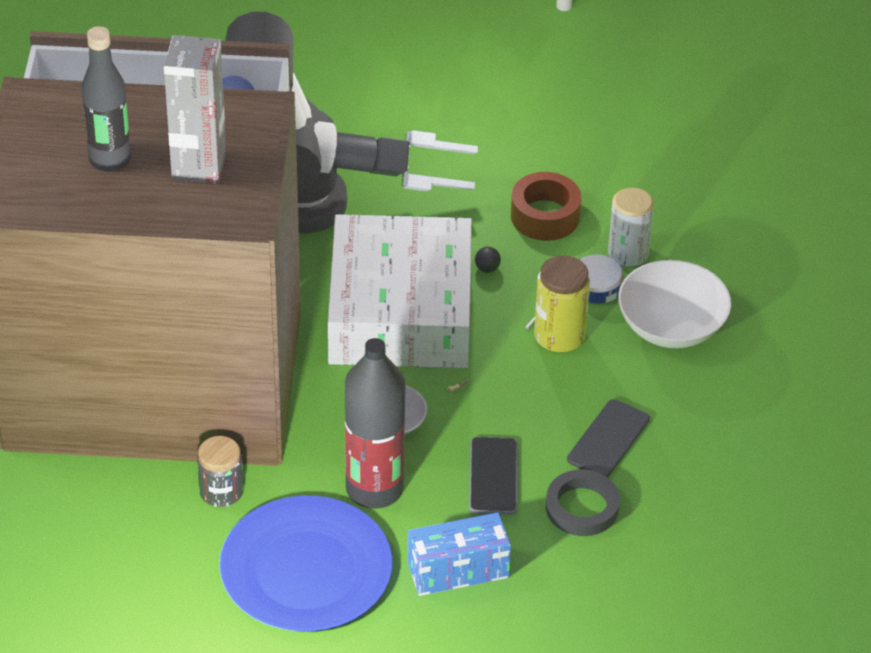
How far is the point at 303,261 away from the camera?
4.400 m

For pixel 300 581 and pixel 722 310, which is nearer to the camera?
pixel 300 581

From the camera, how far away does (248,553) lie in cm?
396.9

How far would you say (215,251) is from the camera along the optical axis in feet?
12.371

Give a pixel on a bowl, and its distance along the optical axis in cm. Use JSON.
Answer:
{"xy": [674, 303], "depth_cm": 434.2}

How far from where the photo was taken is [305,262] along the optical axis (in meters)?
4.399

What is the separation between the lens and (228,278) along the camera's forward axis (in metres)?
3.809

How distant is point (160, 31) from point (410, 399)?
993 millimetres

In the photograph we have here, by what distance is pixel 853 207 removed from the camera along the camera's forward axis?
14.800ft

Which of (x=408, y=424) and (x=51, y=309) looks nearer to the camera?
(x=51, y=309)

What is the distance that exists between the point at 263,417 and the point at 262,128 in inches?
17.13

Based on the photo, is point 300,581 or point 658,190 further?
point 658,190

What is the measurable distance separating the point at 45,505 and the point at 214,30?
3.650 feet

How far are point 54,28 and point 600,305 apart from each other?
3.782 ft

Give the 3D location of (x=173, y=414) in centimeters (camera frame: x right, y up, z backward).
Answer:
(-39.1, -13.1, -402.6)

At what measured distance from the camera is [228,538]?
397.1 cm

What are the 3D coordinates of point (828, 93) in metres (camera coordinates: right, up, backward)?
(0.685, 0.407, -4.709)

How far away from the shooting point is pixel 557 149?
4.597m
